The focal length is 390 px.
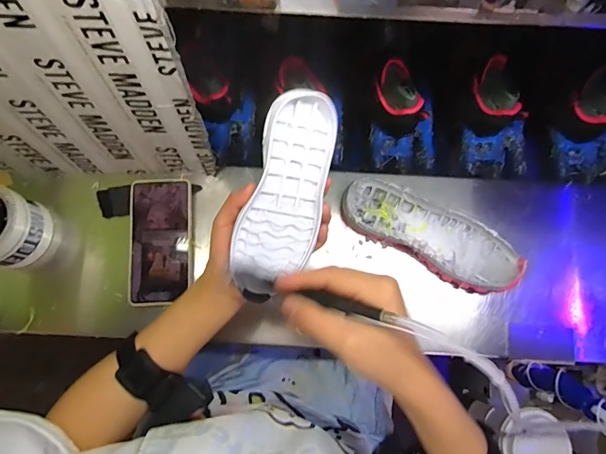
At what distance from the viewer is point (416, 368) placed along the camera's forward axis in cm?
30.4

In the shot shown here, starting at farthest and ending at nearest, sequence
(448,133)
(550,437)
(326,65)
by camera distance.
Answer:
(448,133) > (326,65) > (550,437)

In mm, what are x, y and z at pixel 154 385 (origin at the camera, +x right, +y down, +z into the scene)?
(-147, 156, 386)

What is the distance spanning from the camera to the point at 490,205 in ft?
1.851

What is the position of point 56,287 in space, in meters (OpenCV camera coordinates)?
(-0.448, 0.110, 0.713)

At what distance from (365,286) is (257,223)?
0.455ft

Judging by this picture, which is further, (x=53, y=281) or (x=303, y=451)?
(x=53, y=281)

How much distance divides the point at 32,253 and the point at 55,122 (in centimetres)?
18.3

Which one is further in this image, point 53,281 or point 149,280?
point 53,281

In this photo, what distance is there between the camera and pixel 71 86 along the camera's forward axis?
1.263ft

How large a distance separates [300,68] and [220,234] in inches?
10.87

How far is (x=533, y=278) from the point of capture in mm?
531

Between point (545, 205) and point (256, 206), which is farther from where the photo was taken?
point (545, 205)

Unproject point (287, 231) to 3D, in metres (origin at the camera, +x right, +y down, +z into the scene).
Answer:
(-0.015, 0.005, 0.391)

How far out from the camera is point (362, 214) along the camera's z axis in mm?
520

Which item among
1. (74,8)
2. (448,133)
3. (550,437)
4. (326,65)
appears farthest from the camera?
(448,133)

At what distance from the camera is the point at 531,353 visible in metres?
0.503

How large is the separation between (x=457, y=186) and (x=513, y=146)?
13.1 centimetres

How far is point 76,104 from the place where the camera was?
1.340 ft

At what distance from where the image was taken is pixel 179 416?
382 millimetres

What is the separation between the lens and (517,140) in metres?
0.610

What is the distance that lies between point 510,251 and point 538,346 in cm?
12.6

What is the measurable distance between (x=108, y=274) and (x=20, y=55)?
53.9 cm
